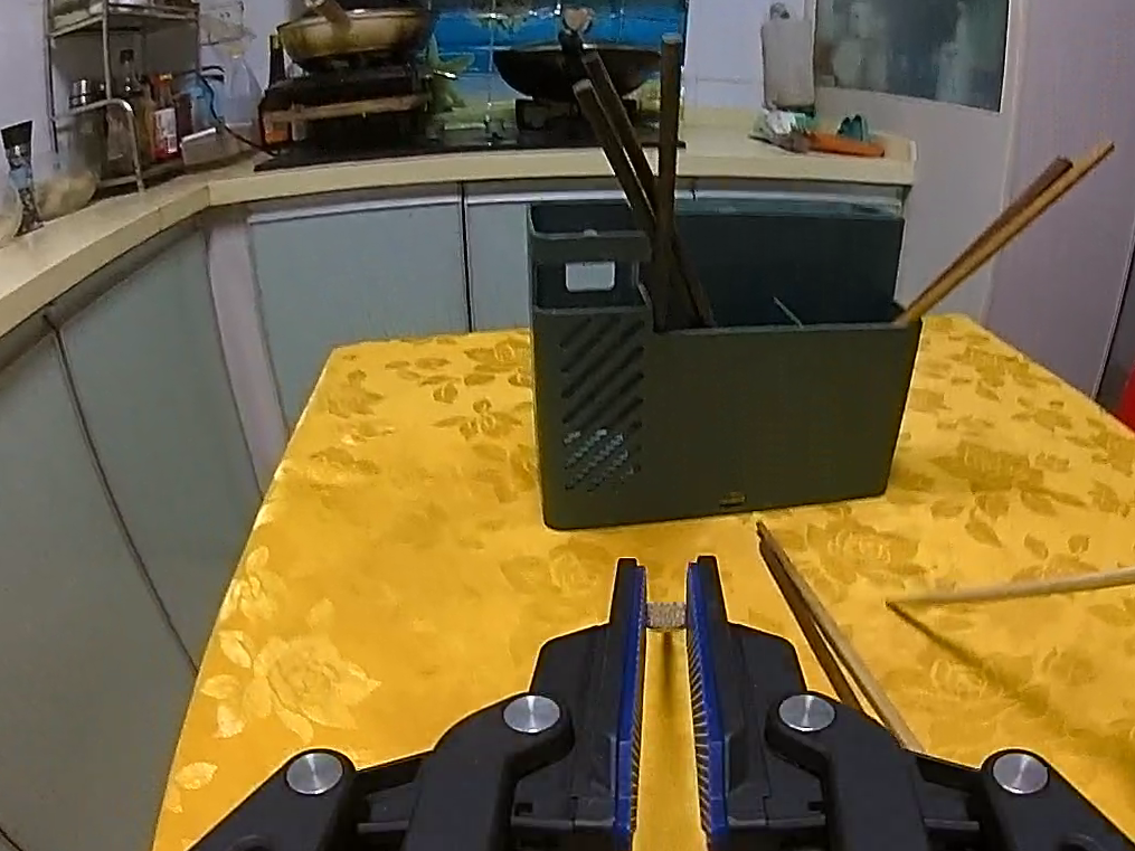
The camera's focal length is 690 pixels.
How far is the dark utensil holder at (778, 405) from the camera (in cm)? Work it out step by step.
Physical span ≈ 16.5 cm
Edge pixels: (721, 213), (732, 511)
Apparent span = √((732 - 721)² + (511 - 213)²) = 298 px
Distance = focal length · physical span / apparent span = 690 · 16.5 / 298 = 38.2 cm
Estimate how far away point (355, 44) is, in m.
1.000
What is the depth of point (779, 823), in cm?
6.3
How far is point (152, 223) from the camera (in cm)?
73.1
